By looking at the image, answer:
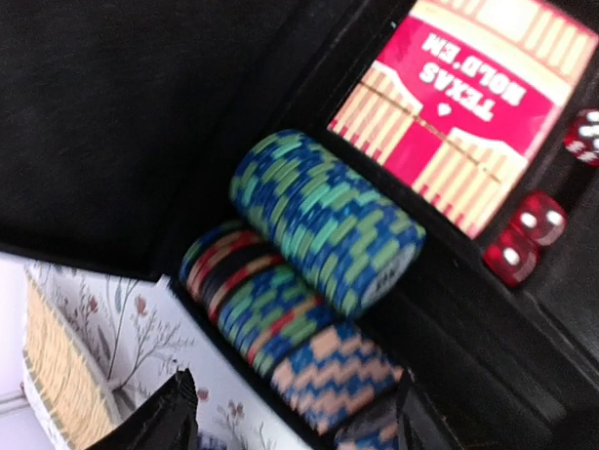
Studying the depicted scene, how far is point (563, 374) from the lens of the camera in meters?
0.093

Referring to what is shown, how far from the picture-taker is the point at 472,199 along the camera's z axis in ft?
0.318

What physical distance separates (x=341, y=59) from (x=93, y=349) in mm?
299

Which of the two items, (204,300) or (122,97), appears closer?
(122,97)

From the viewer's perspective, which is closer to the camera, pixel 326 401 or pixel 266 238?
pixel 326 401

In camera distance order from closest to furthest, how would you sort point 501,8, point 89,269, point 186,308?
1. point 501,8
2. point 89,269
3. point 186,308

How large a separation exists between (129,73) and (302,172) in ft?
0.232

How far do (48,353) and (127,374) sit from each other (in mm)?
140

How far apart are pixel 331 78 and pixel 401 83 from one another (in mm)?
26

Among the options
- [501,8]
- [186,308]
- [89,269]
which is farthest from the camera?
[186,308]

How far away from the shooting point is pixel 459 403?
110mm

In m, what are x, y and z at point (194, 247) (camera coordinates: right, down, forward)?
(-0.041, 0.009, 0.124)

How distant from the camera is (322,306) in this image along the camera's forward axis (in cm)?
11.5

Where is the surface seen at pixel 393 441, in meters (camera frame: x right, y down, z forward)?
(0.031, 0.072, 0.092)

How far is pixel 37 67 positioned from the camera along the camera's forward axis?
0.253 feet

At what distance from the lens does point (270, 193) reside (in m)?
0.108

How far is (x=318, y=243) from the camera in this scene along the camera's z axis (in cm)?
10.1

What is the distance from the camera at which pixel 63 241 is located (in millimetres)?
116

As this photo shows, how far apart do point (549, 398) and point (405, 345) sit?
6.9cm

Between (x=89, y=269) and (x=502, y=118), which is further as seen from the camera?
(x=89, y=269)

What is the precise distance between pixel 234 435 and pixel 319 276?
0.141 meters

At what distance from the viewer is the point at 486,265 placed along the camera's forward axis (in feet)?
0.324

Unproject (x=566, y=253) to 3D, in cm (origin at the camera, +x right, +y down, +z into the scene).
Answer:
(9.0, 1.0, 8.7)
